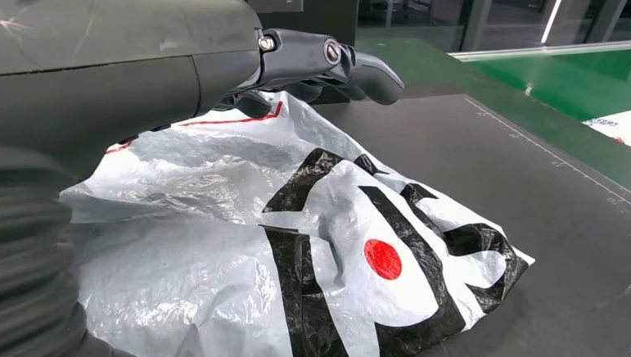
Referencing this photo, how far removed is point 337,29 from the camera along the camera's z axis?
0.34 m

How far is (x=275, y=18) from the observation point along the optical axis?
31.7 centimetres

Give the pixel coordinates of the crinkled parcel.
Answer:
(286, 234)

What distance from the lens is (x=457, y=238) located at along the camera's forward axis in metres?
0.18

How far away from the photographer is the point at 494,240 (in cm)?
17.6

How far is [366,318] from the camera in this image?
13.2 cm
